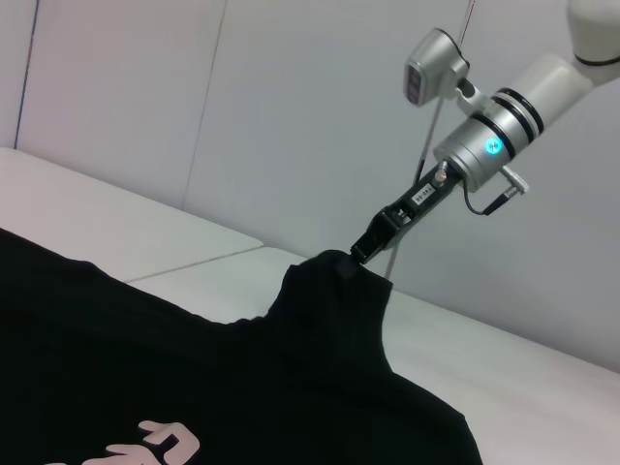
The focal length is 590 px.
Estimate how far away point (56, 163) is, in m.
1.101
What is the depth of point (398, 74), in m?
0.865
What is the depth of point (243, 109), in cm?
96.0
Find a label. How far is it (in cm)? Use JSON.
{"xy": [427, 191], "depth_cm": 55.7}
